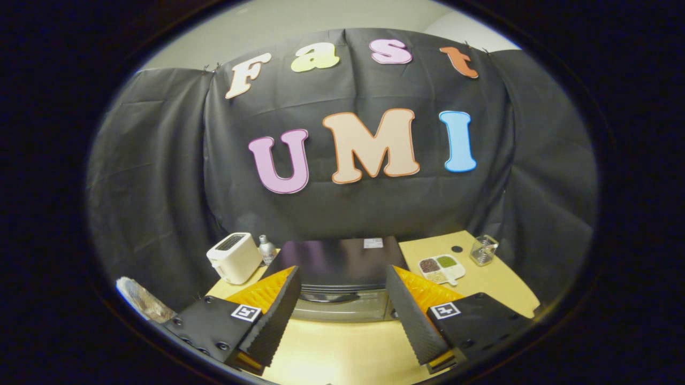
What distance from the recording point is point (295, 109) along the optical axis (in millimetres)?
619

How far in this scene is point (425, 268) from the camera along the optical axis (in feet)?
1.73

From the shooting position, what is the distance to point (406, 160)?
653 millimetres

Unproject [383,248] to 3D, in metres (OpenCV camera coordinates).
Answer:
(0.095, 0.144, 0.422)

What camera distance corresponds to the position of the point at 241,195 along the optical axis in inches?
30.32

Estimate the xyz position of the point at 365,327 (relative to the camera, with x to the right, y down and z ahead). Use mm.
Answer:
(51, 386, 338)

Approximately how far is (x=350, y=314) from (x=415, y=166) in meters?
0.63

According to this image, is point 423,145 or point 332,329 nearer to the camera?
point 332,329

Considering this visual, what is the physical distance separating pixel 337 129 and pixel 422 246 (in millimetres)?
657

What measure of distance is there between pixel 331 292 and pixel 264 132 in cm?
73.9

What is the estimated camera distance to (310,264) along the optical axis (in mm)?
383

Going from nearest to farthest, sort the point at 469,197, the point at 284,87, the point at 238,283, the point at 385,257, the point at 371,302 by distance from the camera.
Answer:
the point at 371,302 → the point at 385,257 → the point at 238,283 → the point at 284,87 → the point at 469,197

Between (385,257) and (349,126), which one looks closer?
(385,257)

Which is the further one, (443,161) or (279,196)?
(279,196)

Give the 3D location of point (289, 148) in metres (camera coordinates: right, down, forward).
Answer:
(-0.239, -0.245, 0.678)

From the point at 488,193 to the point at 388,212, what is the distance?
1.777ft

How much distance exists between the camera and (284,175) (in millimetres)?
724

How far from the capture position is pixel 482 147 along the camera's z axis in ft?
1.94

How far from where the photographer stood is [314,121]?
630 mm

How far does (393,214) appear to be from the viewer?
0.73 metres

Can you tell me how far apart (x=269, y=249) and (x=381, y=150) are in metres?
0.59

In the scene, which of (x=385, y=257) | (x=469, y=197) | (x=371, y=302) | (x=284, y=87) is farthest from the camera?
(x=469, y=197)

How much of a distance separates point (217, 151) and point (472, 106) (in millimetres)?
1286
